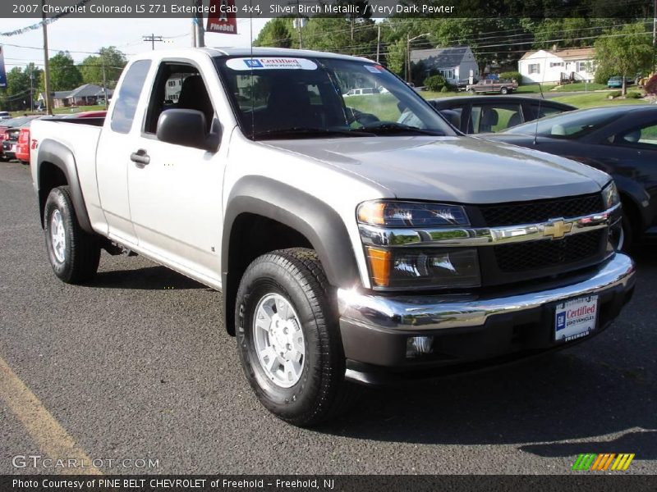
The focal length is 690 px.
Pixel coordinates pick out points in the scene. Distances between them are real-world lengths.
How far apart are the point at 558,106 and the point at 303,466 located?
313 inches

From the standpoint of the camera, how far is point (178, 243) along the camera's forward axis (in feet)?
14.1

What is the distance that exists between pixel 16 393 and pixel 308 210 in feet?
6.56

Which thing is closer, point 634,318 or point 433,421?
point 433,421

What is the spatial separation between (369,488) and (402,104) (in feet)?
8.90

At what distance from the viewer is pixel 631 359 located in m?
4.16

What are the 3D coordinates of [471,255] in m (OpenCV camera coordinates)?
(0.61, 0.04, 2.93)

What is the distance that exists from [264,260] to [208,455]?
94cm

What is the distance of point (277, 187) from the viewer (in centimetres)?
333

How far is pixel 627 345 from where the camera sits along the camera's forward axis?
4.39 meters

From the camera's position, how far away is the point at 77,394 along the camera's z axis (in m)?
3.73

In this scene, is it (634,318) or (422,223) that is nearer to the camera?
(422,223)

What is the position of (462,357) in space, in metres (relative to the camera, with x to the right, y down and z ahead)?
(0.57, 0.48, 2.93)

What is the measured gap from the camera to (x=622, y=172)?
239 inches

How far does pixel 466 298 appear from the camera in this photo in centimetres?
293

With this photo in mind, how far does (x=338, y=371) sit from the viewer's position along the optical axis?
9.97 feet

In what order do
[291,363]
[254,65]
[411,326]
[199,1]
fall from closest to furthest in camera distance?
[411,326] → [291,363] → [254,65] → [199,1]

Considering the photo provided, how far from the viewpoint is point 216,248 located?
388cm

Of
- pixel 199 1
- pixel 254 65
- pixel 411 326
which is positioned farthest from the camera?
pixel 199 1

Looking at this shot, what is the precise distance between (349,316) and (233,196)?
3.43 feet

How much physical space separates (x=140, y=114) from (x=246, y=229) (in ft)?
5.17

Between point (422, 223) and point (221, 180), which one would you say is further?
point (221, 180)

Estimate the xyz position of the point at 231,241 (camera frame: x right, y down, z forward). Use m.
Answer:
(-0.51, -0.02, 3.64)
